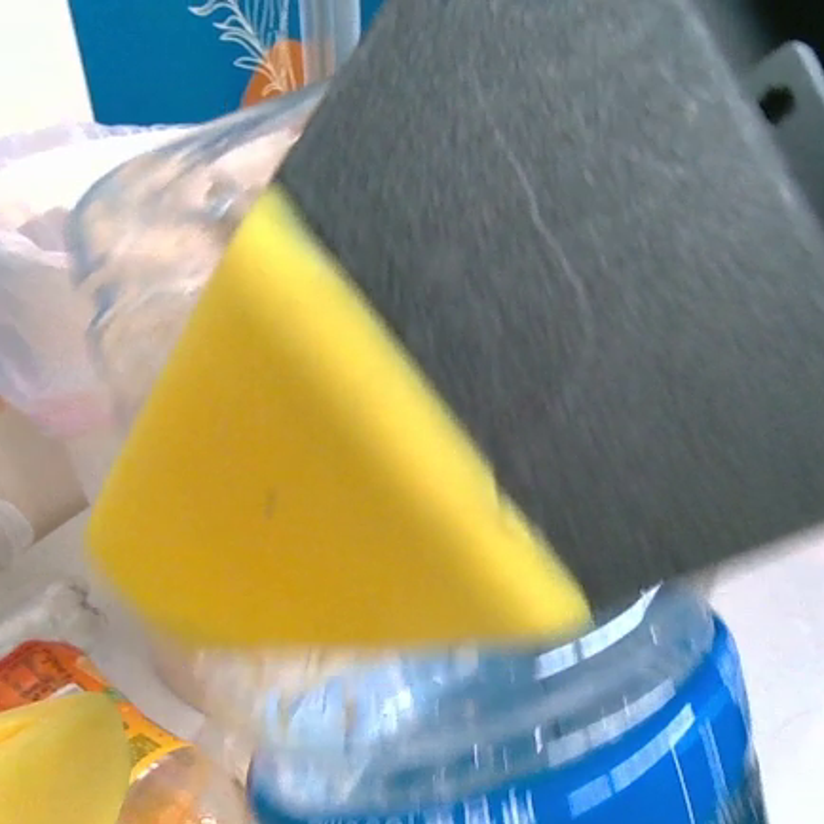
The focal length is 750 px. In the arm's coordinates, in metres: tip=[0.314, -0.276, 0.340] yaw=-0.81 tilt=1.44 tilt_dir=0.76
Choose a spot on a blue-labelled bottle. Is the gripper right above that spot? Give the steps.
Blue-labelled bottle: at (576, 777)
Going straight down, the gripper lands at: (499, 732)
Offset right in the image: about 0.008 m
Offset up in the image: about -0.010 m
Image right, in the arm's axes = (cos(yaw), sin(yaw)) = (cos(-0.81), sin(-0.81)) = (0.689, -0.724)
Image up, in the arm's axes = (-sin(yaw), cos(yaw)) = (0.724, 0.689)
Move = offset right * image right + offset up * image up = 0.008 * (0.689, -0.724) + (-0.010) * (0.724, 0.689) = (-0.002, -0.013) m
Goal = tip + move = (0.314, -0.276) + (-0.002, -0.013) = (0.312, -0.289) m
Length of the move = sqrt((-0.002)^2 + (-0.013)^2) = 0.013 m
Lined up (within 0.02 m)? 0.013 < 0.02, so yes
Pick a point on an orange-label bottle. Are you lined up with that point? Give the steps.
Orange-label bottle: at (37, 673)
Going straight down, the gripper lands at: (499, 732)
Offset right in the image: about -0.241 m
Offset up in the image: about 0.214 m
Image right, in the arm's axes = (cos(yaw), sin(yaw)) = (cos(-0.81), sin(-0.81)) = (0.689, -0.724)
Image up, in the arm's axes = (-sin(yaw), cos(yaw)) = (0.724, 0.689)
Move = offset right * image right + offset up * image up = -0.241 * (0.689, -0.724) + 0.214 * (0.724, 0.689) = (-0.011, 0.322) m
Goal = tip + move = (0.314, -0.276) + (-0.011, 0.322) = (0.303, 0.046) m
Length of the move = sqrt((-0.011)^2 + 0.322^2) = 0.322 m
Lined up (within 0.02 m)? 0.322 >= 0.02, so no
